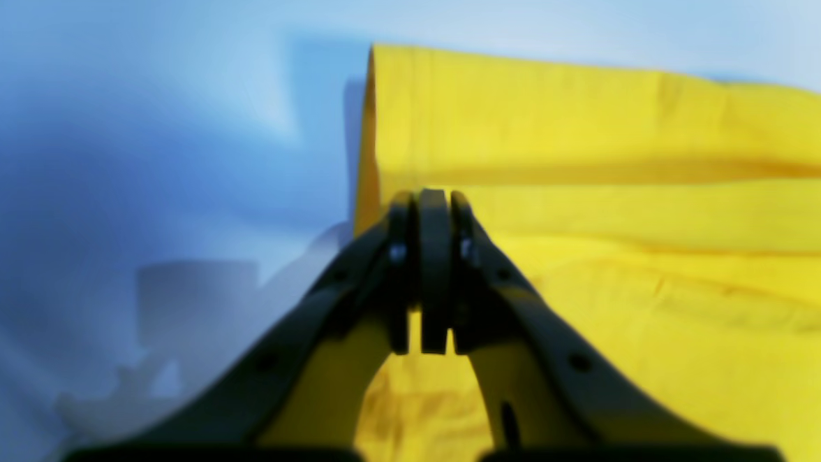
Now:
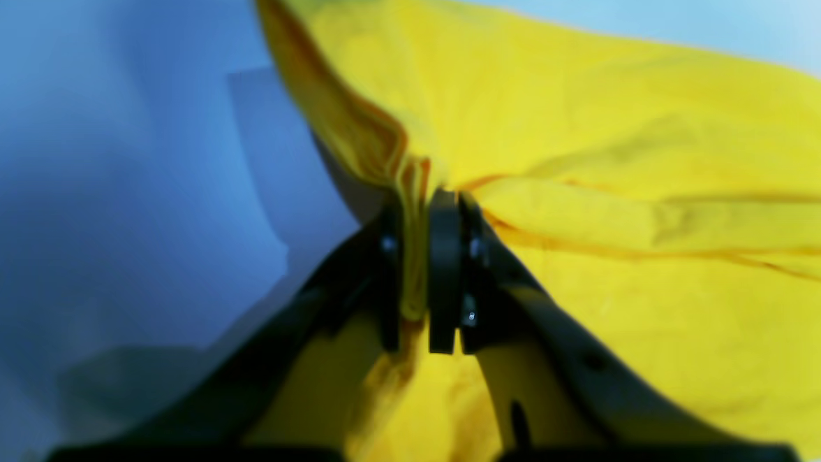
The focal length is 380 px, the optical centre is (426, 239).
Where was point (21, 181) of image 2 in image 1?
out of view
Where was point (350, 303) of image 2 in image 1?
on the gripper
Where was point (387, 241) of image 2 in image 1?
on the gripper
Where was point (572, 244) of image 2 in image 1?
hidden
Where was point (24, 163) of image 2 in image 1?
out of view
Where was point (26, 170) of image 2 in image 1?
out of view
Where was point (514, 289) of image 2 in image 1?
on the gripper
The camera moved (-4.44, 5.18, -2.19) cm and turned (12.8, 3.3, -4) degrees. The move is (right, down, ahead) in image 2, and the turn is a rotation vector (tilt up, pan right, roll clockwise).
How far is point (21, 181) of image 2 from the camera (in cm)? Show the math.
Same point in image 1: out of view, so can't triangulate
Depth ≈ 15.5 cm
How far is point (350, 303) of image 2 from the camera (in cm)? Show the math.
Same point in image 1: it moves with the camera, so can't triangulate
Depth ≈ 7.8 cm
